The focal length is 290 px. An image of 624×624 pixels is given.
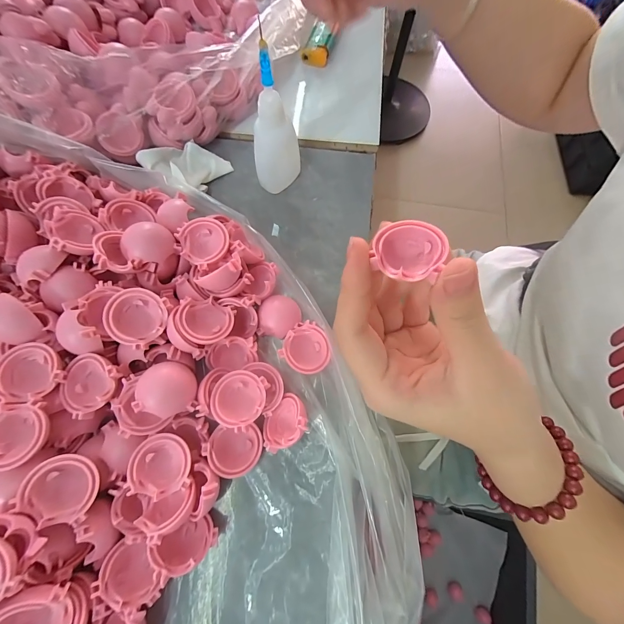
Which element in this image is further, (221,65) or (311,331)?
(221,65)

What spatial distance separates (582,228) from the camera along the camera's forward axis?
218 mm

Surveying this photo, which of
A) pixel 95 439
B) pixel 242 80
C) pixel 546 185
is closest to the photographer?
pixel 95 439

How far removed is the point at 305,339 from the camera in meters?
0.185

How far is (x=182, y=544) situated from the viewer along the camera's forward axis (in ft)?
0.501

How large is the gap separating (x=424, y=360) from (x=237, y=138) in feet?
0.762

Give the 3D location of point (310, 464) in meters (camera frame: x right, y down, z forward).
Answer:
(-0.001, 0.089, 0.172)

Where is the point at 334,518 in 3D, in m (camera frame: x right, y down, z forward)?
(0.012, 0.107, 0.153)

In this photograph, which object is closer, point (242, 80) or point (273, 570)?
point (273, 570)

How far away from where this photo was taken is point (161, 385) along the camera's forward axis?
0.503 feet

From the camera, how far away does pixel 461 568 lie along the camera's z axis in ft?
2.220

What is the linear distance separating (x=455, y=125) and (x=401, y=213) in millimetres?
398

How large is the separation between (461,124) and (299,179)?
1291 mm

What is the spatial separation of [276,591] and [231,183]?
265 mm

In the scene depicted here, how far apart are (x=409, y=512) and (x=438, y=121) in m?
1.463

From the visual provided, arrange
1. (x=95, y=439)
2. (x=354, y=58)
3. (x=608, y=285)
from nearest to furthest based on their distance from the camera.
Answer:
(x=95, y=439), (x=608, y=285), (x=354, y=58)

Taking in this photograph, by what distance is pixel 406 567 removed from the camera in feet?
0.477

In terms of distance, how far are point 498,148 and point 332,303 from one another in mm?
1271

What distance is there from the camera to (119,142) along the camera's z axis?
213 mm

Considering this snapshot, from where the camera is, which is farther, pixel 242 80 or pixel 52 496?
pixel 242 80

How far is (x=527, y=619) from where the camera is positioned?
646 millimetres

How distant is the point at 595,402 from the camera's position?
0.200 m

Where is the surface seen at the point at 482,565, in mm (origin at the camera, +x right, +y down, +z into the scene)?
(389, 579, 671)
